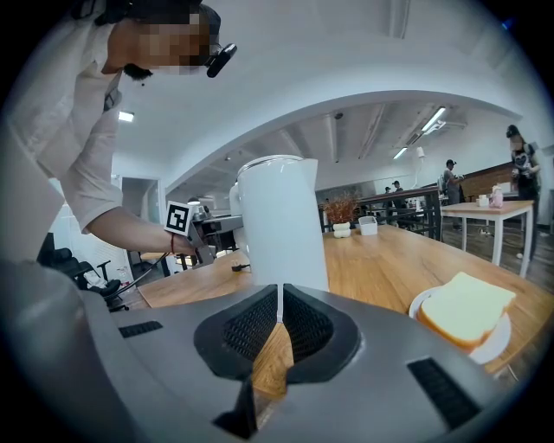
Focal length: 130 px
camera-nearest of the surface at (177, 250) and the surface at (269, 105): the surface at (177, 250)
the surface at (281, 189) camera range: 0.18m
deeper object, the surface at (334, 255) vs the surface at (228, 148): the surface at (228, 148)
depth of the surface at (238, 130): 1.61m
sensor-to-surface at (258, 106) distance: 1.46m
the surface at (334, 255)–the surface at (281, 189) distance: 0.38m
